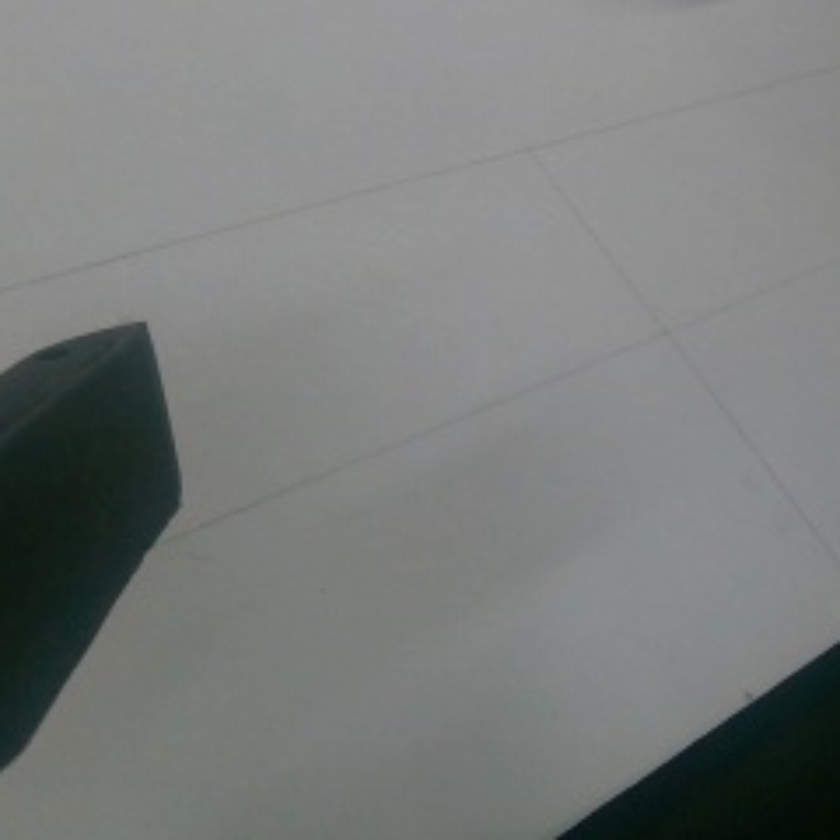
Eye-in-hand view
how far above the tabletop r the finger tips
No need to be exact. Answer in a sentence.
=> The tool tip's height over the tabletop is 11 centimetres.
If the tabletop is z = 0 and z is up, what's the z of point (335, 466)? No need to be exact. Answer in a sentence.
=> Point (335, 466) is 0 centimetres above the tabletop.
